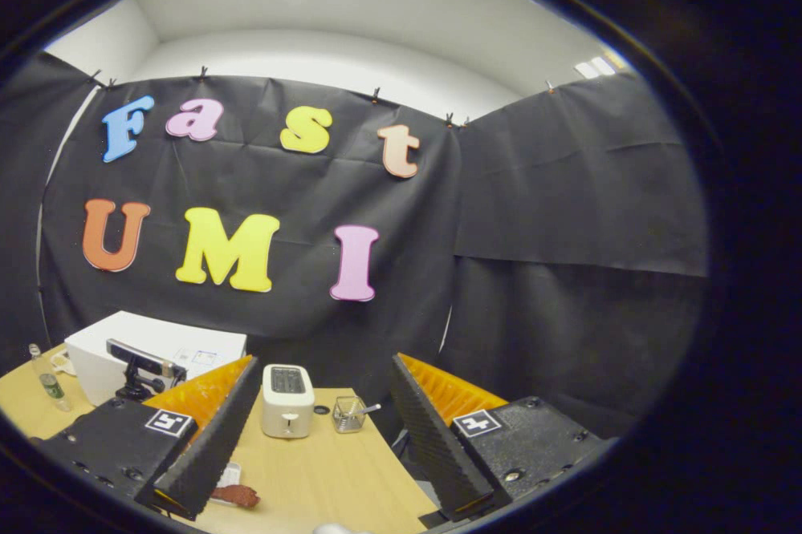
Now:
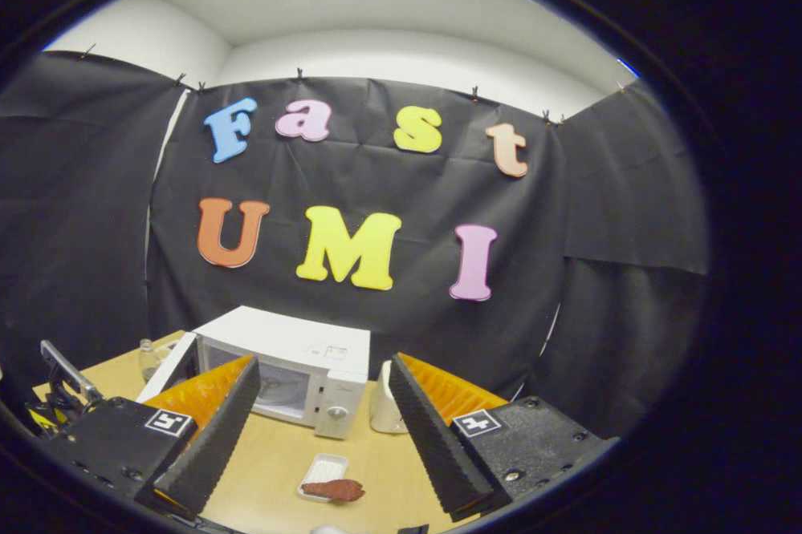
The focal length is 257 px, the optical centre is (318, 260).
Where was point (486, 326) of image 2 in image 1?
[373, 326]
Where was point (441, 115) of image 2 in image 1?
[333, 115]
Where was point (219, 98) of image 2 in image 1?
[122, 95]
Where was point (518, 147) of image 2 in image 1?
[410, 148]
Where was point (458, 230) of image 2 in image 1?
[338, 231]
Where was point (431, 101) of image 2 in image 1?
[326, 101]
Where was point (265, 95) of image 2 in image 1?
[165, 93]
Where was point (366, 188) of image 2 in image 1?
[246, 188]
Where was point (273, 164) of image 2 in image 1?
[158, 164]
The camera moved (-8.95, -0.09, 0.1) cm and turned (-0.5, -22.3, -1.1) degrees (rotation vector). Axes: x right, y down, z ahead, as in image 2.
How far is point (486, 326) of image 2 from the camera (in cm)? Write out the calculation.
In image 1: (373, 326)
Lens distortion: too large to triangulate
Depth ≈ 81.0 cm
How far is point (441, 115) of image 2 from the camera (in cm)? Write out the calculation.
In image 1: (333, 115)
Lens distortion: too large to triangulate
Depth ≈ 82.7 cm
